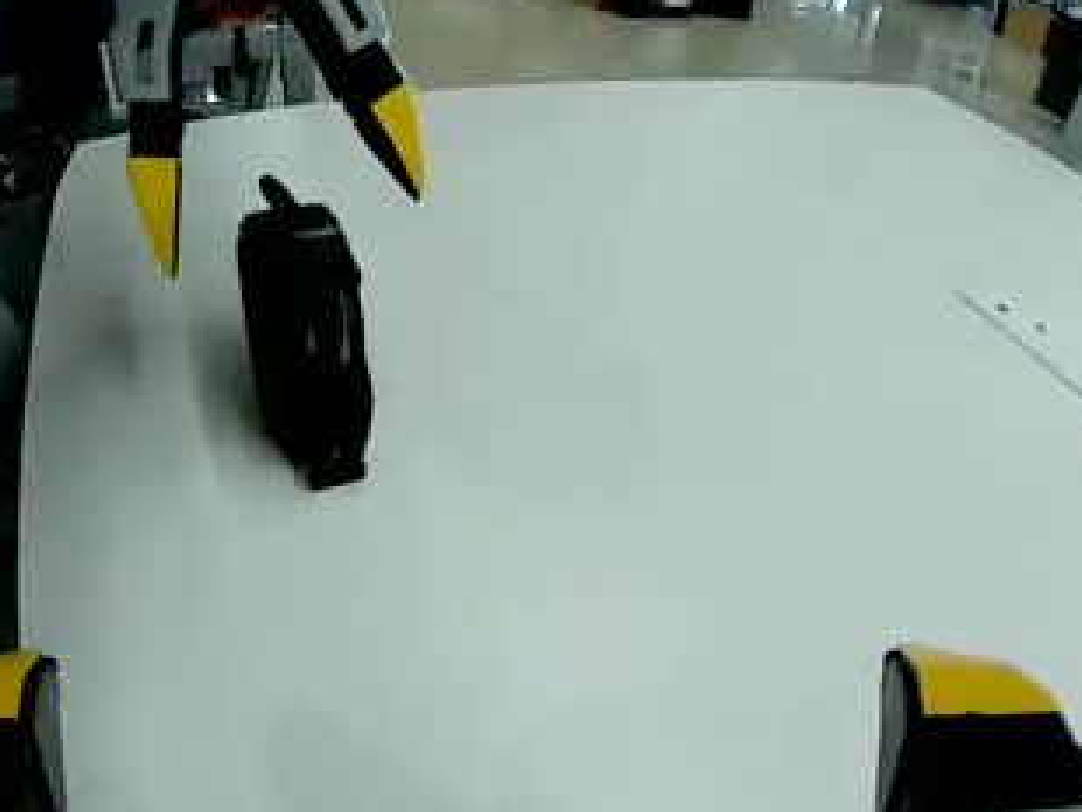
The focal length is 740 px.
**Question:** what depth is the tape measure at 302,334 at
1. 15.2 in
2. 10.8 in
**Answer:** 2

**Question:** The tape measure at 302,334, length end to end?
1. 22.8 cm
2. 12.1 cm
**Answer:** 2

